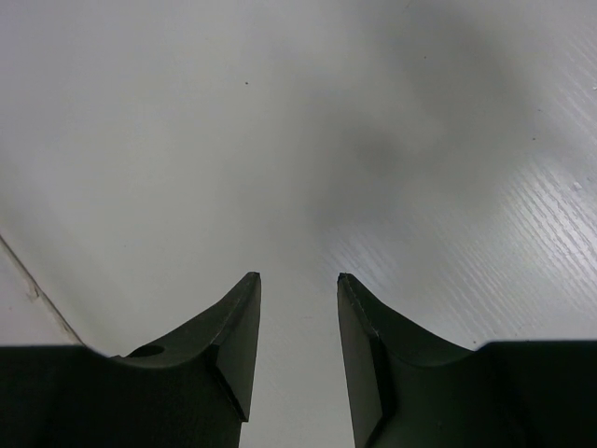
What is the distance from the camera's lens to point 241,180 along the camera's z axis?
0.792 ft

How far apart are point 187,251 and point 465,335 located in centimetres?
19.7

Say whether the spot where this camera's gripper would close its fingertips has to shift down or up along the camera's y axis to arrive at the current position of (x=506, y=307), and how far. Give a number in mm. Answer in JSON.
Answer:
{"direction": "down", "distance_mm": 21}

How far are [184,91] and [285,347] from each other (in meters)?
0.190

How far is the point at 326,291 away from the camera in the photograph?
0.239 metres

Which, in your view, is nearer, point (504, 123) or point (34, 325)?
point (504, 123)

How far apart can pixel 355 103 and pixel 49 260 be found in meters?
0.329

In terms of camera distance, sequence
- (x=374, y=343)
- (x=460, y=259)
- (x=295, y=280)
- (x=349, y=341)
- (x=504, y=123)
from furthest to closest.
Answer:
(x=295, y=280)
(x=460, y=259)
(x=504, y=123)
(x=349, y=341)
(x=374, y=343)

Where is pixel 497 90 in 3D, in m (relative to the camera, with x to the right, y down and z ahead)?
(0.091, -0.066, 0.172)

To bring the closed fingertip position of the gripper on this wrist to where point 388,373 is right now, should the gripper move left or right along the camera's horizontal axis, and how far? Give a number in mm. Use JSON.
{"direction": "right", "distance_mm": 18}

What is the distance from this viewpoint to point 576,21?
155mm

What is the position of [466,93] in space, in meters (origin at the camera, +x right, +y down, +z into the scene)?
(0.079, -0.066, 0.177)

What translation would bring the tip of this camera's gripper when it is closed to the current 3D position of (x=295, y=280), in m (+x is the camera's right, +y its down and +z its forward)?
(-0.004, 0.013, 0.097)

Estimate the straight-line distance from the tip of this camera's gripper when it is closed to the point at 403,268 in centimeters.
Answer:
8.9

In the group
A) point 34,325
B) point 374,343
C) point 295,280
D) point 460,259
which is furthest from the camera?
point 34,325

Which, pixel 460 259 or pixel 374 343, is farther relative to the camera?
pixel 460 259

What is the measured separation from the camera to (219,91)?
0.754ft

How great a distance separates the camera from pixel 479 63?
17.2cm

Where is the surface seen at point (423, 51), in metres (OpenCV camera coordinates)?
(0.058, -0.087, 0.180)

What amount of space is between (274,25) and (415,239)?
144 millimetres

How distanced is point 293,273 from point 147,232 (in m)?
0.127

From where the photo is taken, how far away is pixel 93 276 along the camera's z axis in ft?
1.085

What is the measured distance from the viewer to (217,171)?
0.808 ft

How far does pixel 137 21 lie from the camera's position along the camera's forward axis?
240mm

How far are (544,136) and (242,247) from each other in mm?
186

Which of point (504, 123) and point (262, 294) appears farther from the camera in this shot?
point (262, 294)

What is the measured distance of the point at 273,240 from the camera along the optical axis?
244 mm
